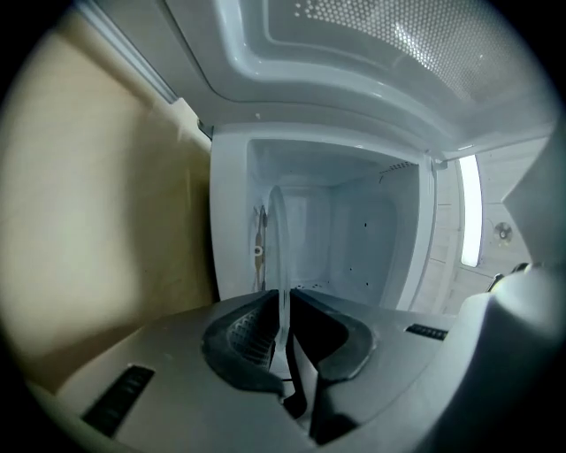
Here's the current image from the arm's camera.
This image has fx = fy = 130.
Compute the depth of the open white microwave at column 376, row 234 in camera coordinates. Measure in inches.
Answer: 8
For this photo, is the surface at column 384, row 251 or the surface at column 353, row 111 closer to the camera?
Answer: surface at column 353, row 111
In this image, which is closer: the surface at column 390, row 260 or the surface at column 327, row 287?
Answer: surface at column 390, row 260
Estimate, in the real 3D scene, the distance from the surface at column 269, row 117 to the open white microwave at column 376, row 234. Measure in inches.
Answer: 9
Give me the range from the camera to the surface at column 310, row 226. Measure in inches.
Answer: 14
